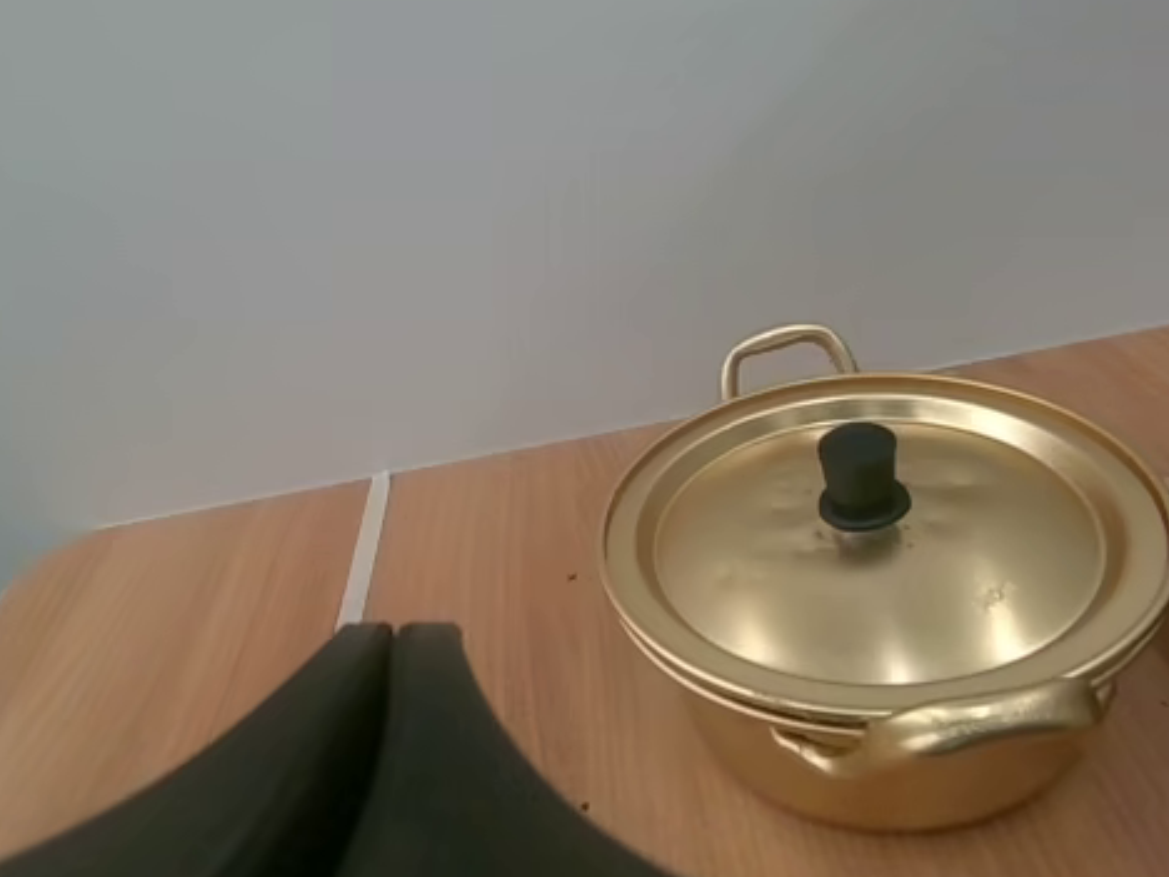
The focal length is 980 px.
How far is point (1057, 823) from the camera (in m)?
0.283
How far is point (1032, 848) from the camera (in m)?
0.278
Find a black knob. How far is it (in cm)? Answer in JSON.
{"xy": [868, 500], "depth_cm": 29.6}
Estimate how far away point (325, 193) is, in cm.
46.6
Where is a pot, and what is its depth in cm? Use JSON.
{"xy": [895, 578], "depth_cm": 27.8}
